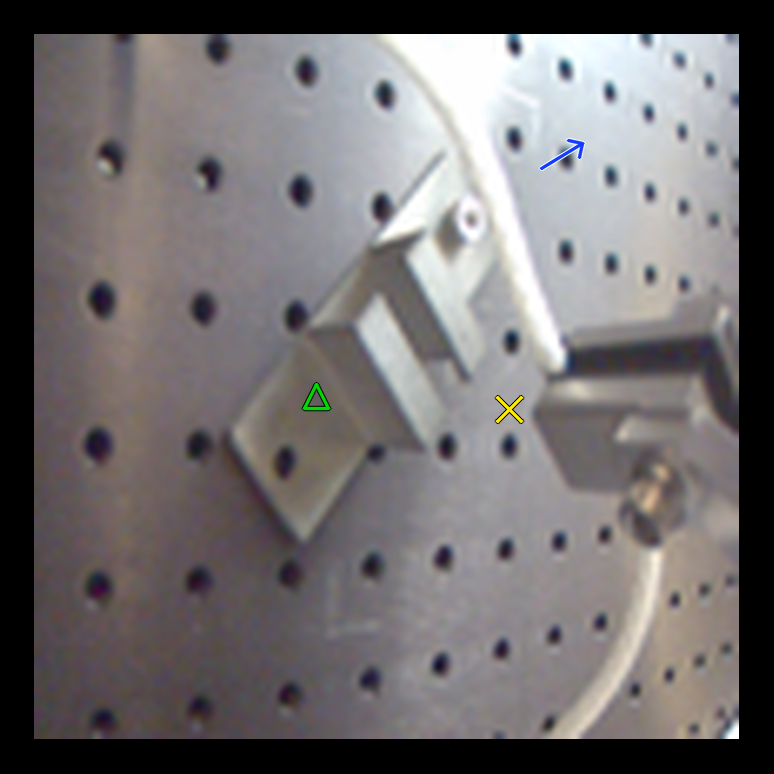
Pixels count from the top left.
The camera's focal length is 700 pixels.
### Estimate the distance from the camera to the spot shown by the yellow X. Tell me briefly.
Looks like 21.6 centimeters.

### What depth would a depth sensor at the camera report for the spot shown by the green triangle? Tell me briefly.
Estimated at 17.6 centimeters.

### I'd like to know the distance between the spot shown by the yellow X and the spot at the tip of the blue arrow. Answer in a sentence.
The distance is about 7.8 centimeters.

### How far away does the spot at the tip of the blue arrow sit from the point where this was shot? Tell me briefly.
23.3 centimeters or so.

